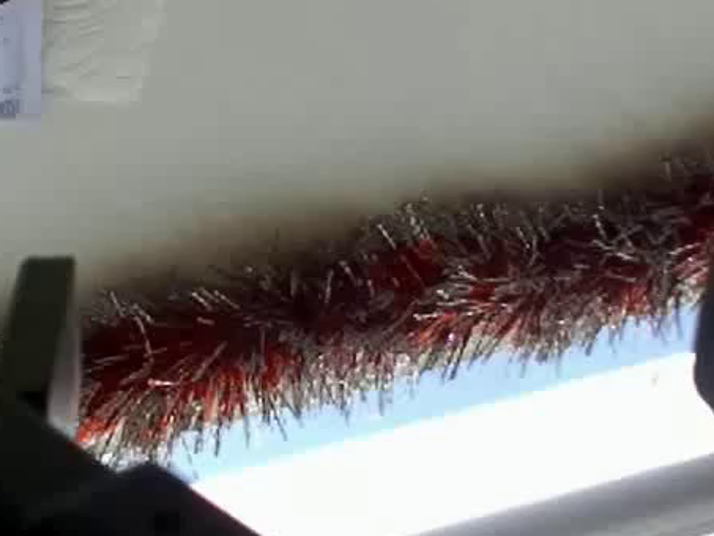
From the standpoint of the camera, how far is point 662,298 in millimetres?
567

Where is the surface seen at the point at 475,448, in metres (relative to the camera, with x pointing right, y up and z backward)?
(0.059, -0.093, -0.633)

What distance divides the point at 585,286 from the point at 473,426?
0.351 ft

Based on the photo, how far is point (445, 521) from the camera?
0.667m

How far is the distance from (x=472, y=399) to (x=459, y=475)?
0.259ft

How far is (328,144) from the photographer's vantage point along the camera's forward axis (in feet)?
1.641

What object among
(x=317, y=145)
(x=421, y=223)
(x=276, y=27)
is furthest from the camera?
(x=421, y=223)

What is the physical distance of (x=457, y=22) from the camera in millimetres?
484

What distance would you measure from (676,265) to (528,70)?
120 mm

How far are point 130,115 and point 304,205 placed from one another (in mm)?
98

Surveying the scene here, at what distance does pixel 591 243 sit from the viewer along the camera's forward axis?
55.2cm

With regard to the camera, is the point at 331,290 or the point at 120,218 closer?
the point at 120,218

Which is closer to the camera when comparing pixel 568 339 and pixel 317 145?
pixel 317 145

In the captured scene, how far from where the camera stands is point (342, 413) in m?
0.558

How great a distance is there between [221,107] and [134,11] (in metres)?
0.059

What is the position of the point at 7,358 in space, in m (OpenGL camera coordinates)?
(-0.039, -0.010, -0.126)

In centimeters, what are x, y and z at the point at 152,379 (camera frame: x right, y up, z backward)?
(-9.2, -5.0, -51.4)

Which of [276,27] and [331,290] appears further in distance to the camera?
[331,290]

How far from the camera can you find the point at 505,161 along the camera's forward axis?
0.541m

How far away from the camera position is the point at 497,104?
51.7 centimetres

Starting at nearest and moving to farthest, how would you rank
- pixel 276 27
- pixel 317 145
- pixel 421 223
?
pixel 276 27 < pixel 317 145 < pixel 421 223

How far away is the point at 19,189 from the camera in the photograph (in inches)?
18.21

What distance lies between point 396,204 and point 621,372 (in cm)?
15.7
